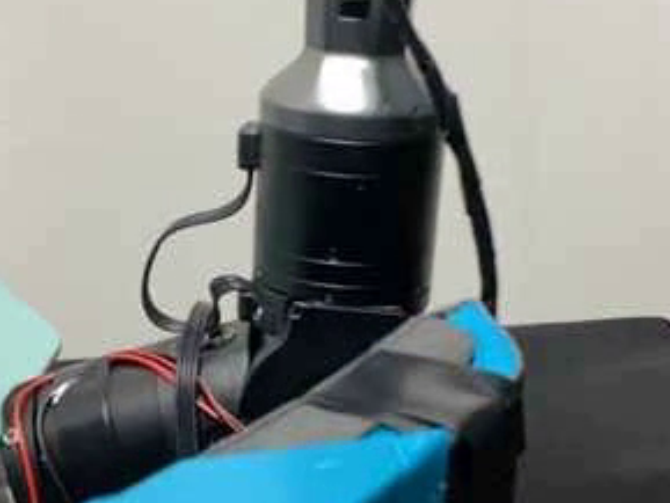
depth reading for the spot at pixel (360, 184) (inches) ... 14.4
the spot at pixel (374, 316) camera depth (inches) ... 15.0
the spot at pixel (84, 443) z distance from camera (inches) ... 14.8
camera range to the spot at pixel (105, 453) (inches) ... 14.9
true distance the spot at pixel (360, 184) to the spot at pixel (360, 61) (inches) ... 1.7
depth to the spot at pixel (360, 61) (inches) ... 14.2
